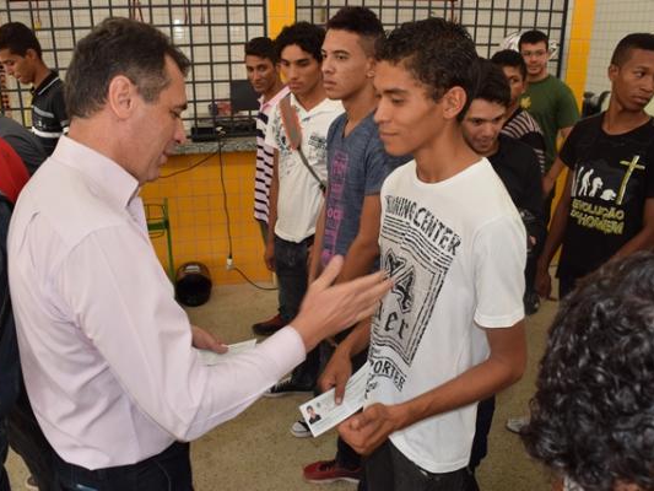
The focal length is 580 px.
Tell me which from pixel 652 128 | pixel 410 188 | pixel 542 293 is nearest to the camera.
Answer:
pixel 410 188

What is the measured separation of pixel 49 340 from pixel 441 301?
2.71ft

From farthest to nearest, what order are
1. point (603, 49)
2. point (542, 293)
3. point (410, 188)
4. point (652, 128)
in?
point (603, 49) → point (542, 293) → point (652, 128) → point (410, 188)

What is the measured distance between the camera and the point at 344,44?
7.70 ft

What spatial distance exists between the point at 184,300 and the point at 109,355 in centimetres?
316

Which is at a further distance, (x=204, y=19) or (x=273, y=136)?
(x=204, y=19)

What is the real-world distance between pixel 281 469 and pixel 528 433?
197cm

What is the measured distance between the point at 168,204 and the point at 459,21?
2601 millimetres

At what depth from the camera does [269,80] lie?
339cm

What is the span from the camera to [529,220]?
2490 mm

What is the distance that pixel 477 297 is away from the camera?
49.9 inches

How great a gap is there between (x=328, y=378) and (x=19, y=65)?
281 centimetres

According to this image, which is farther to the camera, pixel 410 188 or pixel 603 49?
pixel 603 49

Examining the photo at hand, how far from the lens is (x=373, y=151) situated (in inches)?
80.0

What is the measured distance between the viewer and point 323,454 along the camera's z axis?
2657 mm

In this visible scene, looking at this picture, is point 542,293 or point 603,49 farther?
point 603,49

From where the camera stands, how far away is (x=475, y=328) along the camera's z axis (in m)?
1.35

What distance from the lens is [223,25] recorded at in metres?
4.02

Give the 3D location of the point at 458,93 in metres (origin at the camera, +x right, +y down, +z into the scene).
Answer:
(0.32, -0.37, 1.43)

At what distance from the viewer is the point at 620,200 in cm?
229

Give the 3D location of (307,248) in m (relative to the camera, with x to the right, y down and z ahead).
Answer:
(-0.10, 0.02, 2.88)

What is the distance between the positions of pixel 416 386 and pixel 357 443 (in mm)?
231

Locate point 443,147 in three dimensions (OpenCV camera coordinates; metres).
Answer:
(0.28, -0.23, 1.40)
